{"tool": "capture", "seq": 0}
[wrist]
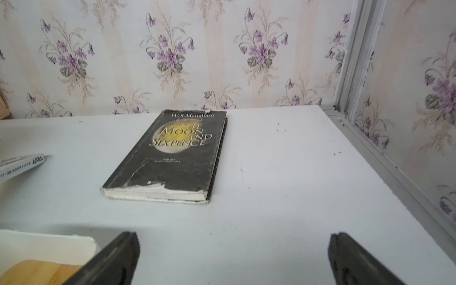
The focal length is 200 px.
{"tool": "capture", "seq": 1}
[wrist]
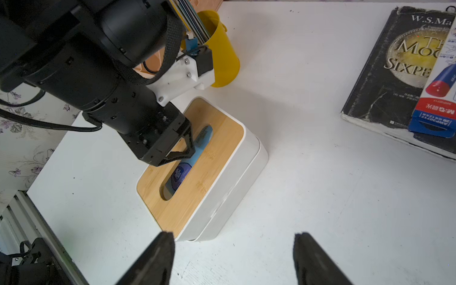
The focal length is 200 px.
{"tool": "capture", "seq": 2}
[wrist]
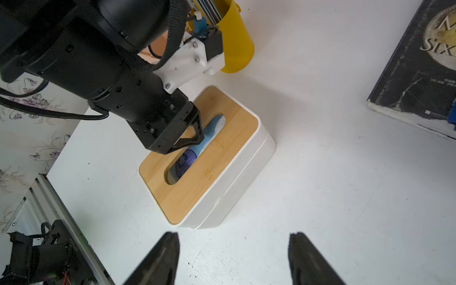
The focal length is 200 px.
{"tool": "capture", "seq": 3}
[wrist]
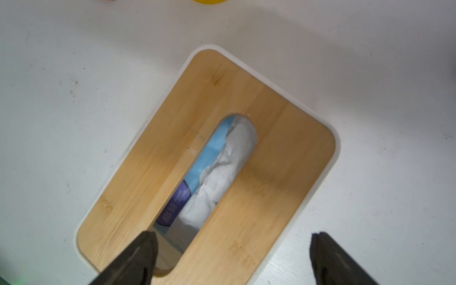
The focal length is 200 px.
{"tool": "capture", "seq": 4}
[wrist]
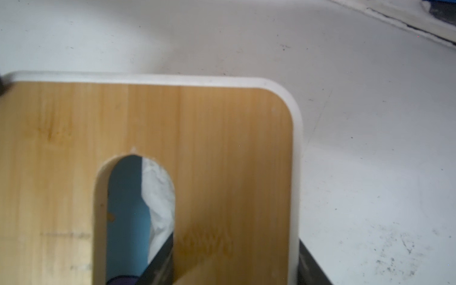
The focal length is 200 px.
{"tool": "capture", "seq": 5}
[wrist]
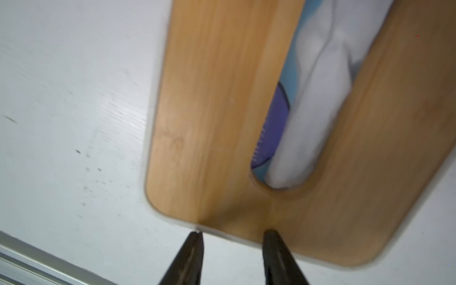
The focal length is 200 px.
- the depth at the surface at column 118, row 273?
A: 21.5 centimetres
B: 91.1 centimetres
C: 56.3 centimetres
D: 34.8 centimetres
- A
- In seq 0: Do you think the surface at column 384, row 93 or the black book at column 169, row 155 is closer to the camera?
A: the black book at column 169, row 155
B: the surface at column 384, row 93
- A
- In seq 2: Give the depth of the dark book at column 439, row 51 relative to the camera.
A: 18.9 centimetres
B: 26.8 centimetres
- B
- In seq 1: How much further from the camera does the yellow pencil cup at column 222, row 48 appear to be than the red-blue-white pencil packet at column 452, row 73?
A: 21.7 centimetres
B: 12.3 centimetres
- B
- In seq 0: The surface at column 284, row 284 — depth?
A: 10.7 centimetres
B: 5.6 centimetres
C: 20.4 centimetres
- C
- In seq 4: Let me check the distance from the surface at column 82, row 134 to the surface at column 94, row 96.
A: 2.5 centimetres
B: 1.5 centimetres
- B
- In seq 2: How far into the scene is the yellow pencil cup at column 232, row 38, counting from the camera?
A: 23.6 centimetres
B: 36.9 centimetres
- B
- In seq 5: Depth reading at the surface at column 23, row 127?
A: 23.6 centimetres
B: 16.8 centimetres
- B
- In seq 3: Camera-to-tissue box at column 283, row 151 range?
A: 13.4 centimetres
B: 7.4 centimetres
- A
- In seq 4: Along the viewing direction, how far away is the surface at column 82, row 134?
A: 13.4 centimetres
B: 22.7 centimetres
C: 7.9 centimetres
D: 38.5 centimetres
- C
